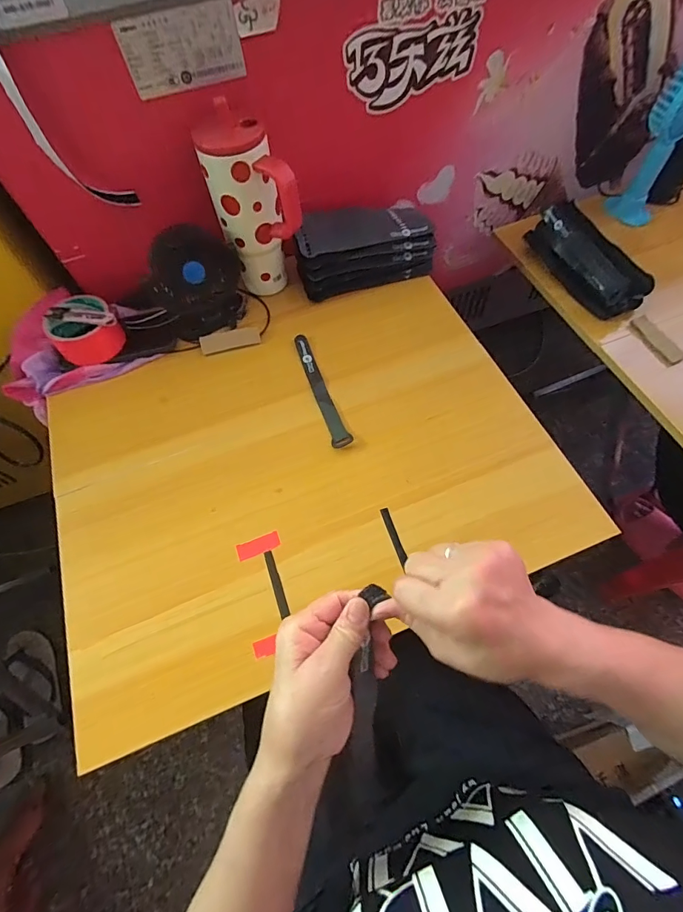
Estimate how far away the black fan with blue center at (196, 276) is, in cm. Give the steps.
Opposite edges: (192, 224), (192, 342)
Real size ≈ 16.4 cm
Size in pixels = 342 − 224 = 118 px
Focal length ≈ 410 px
Depth = focal length × real size ÷ size in pixels = 410 × 16.4 ÷ 118 = 57.0 cm
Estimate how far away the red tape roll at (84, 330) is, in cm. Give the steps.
Opposite edges: (69, 296), (108, 362)
Real size ≈ 10.6 cm
Size in pixels = √((108 − 69)² + (362 − 296)²) = 77 px
Depth = focal length × real size ÷ size in pixels = 410 × 10.6 ÷ 77 = 56.4 cm
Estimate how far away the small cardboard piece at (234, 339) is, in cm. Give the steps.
Opposite edges: (199, 346), (261, 333)
Real size ≈ 9.2 cm
Size in pixels = √((261 − 199)² + (346 − 333)²) = 63 px
Depth = focal length × real size ÷ size in pixels = 410 × 9.2 ÷ 63 = 59.9 cm
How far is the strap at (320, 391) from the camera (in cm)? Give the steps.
Opposite edges: (300, 335), (344, 447)
Real size ≈ 16.3 cm
Size in pixels = √((344 − 300)² + (447 − 335)²) = 120 px
Depth = focal length × real size ÷ size in pixels = 410 × 16.3 ÷ 120 = 55.7 cm
